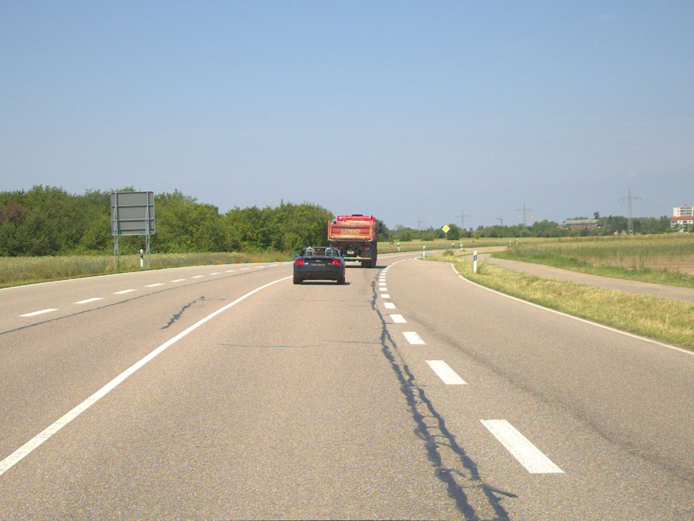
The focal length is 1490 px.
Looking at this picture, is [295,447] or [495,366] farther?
[495,366]

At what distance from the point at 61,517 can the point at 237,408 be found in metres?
5.33

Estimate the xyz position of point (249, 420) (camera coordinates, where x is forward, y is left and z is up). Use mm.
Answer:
(12616, 829, -1347)

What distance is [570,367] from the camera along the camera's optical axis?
18.2 meters

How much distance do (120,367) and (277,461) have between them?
24.2ft

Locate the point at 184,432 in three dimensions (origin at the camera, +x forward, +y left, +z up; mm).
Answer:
(11817, 1296, -1354)

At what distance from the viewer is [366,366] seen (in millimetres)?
18089

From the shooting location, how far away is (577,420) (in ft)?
42.2

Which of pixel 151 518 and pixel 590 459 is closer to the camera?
pixel 151 518

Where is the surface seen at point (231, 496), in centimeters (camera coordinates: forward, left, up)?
(884, 69, -140)

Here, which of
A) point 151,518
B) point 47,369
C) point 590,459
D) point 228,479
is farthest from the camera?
point 47,369

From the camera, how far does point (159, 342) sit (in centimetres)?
2164

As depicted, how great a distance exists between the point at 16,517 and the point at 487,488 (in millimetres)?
2916

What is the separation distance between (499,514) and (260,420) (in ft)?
14.9

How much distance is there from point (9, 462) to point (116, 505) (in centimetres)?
181

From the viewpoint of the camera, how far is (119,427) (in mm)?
11989

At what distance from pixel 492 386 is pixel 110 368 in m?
4.62

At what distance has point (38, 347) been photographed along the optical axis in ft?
66.2

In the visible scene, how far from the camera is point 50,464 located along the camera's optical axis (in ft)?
32.9

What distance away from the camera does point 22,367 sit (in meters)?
17.3

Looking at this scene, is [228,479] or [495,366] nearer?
[228,479]

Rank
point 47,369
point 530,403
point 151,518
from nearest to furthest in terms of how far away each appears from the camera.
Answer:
point 151,518 < point 530,403 < point 47,369

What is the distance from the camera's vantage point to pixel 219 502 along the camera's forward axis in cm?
868
